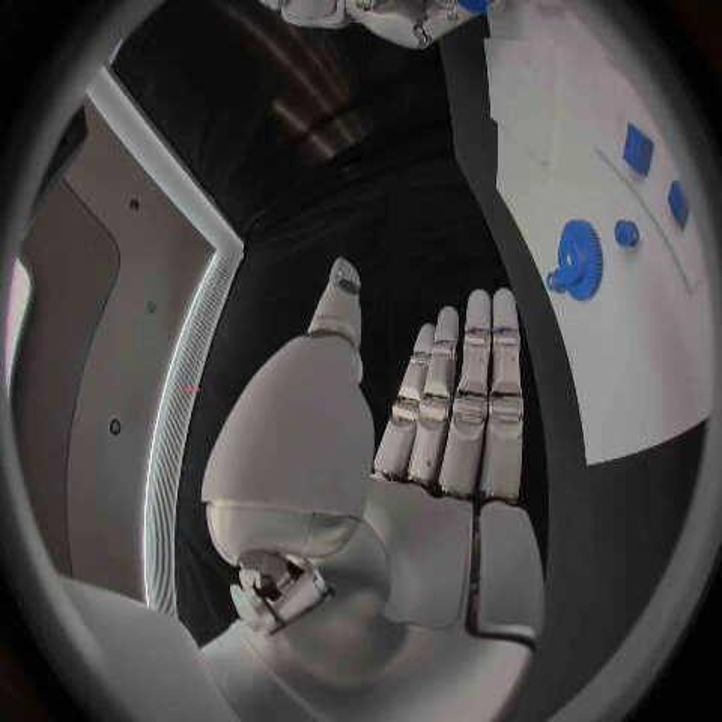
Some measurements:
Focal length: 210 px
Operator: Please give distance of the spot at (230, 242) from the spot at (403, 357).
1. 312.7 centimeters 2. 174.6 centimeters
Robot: 2
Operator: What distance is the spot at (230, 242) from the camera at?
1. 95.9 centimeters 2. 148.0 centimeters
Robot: 2
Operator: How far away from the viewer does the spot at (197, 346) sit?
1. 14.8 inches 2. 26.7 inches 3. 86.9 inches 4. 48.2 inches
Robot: 4
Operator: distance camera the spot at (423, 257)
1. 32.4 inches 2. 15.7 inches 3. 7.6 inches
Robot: 1
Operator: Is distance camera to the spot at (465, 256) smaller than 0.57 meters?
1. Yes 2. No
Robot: 2
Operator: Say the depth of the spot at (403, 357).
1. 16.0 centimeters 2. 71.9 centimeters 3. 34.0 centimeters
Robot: 2
